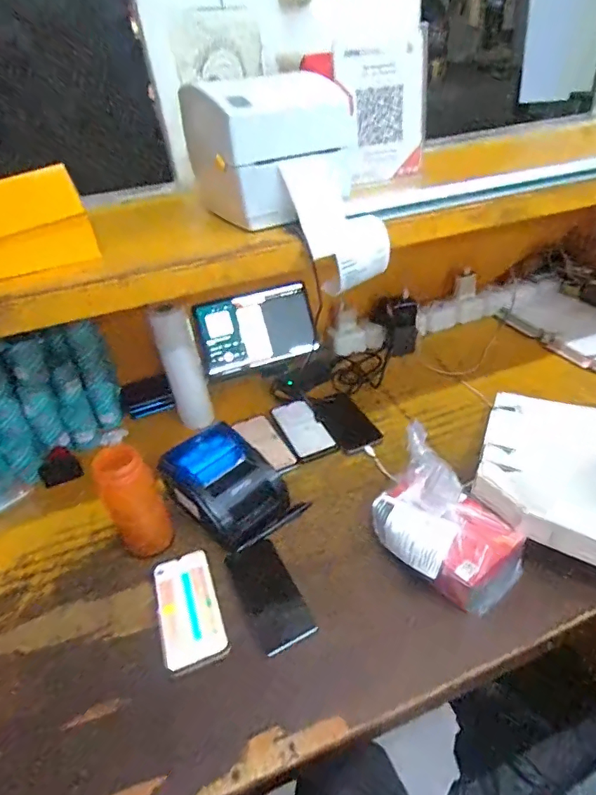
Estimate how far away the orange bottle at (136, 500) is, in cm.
70.7
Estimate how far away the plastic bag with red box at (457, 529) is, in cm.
62.8
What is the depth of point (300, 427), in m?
0.920
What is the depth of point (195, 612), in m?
0.644
